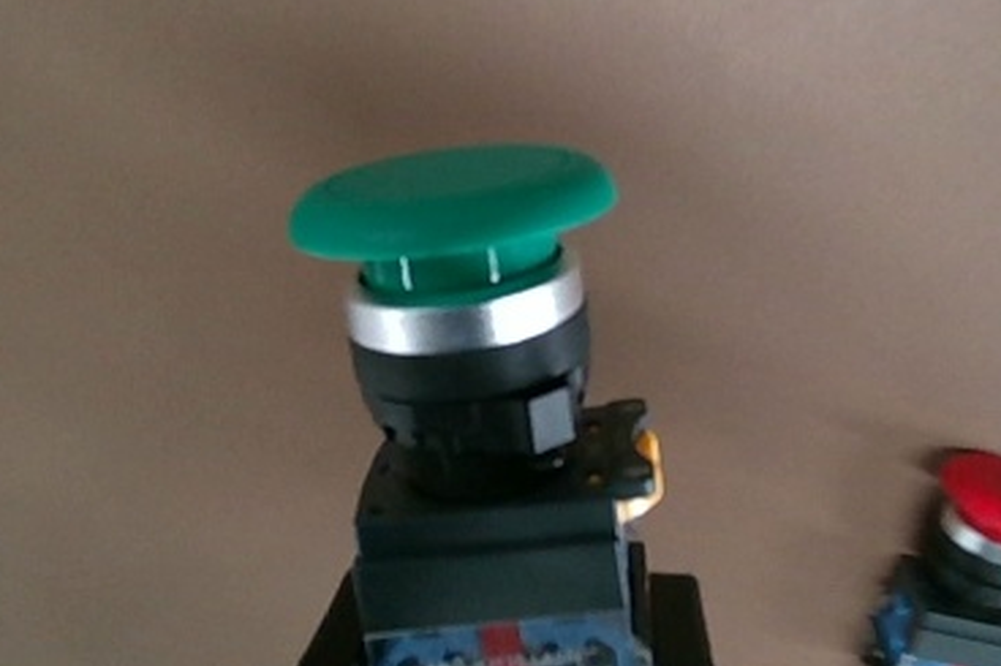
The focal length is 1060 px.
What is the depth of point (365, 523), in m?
0.13
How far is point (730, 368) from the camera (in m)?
0.30
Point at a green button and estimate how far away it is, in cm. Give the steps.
Location: (455, 218)
Edge pixels: (292, 239), (601, 212)
Apparent span = sqrt((601 - 292)**2 + (239 - 212)**2) = 310 px
Real span ~ 3.7 cm
Depth = focal length * real span / apparent span = 1060 * 3.7 / 310 = 12.7 cm
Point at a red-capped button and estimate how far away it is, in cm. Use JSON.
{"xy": [980, 583], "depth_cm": 29.1}
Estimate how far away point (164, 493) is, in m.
0.31
